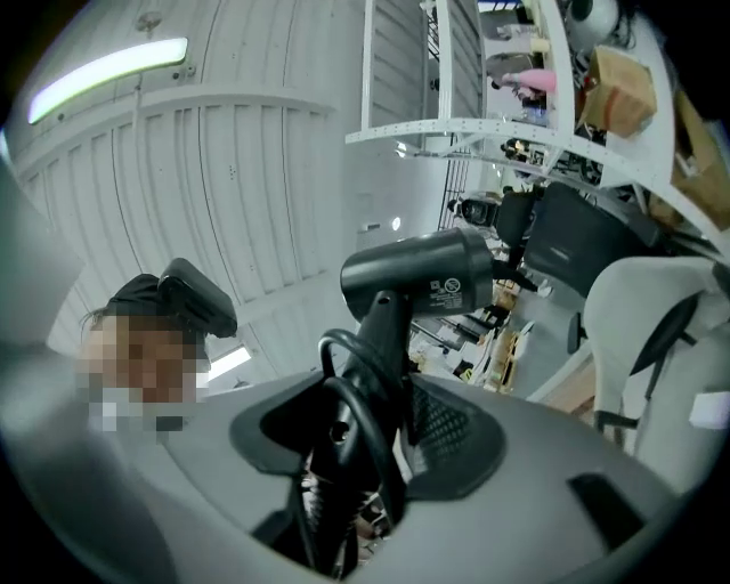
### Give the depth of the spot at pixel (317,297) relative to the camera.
7.3 ft

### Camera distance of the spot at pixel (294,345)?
7.5 ft

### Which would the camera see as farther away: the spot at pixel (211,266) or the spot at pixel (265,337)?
the spot at pixel (265,337)

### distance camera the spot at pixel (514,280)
6.8 ft

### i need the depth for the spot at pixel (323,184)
5.4 ft

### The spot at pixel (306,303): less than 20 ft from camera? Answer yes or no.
yes

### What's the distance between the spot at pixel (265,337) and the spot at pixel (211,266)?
3.4 ft

